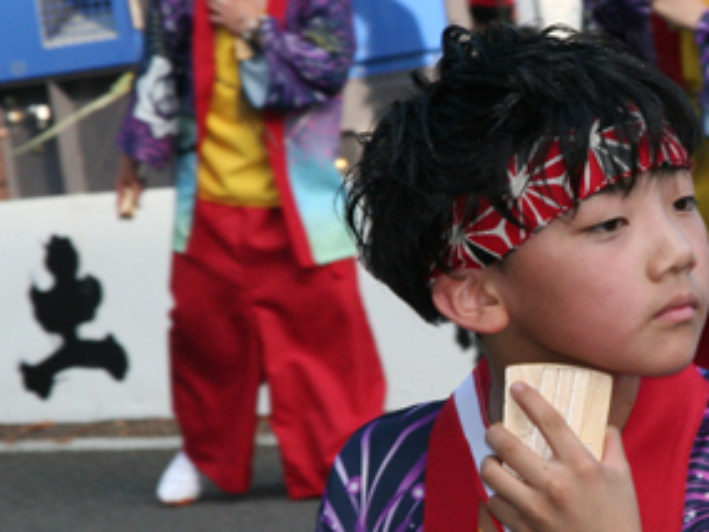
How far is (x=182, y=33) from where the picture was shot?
6.90m

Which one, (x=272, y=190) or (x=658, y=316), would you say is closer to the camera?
(x=658, y=316)

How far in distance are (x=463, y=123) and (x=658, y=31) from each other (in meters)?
2.61

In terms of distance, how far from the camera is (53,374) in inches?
358

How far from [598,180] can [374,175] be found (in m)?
0.22

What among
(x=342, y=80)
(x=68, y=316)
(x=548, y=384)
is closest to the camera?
(x=548, y=384)

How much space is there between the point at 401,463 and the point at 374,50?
13.7 m

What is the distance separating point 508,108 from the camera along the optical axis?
1719mm

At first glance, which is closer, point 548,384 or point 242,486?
point 548,384

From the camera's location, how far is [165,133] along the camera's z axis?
6989mm

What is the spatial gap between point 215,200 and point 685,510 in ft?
17.5

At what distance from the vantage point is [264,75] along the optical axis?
674 centimetres

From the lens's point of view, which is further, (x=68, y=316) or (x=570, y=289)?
(x=68, y=316)

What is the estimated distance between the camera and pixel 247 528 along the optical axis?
22.1 ft

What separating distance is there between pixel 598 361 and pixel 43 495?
611 centimetres

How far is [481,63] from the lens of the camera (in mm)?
1762

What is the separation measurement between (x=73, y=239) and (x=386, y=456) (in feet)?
23.6

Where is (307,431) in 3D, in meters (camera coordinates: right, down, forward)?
(-0.16, 0.54, 7.04)

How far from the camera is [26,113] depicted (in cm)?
1666

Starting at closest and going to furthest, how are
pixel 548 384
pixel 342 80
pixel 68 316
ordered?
pixel 548 384, pixel 342 80, pixel 68 316

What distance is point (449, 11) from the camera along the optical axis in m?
15.2

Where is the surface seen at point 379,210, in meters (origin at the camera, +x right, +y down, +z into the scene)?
(0.02, -0.05, 1.82)

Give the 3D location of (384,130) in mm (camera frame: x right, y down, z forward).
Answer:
(26, -115, 1814)
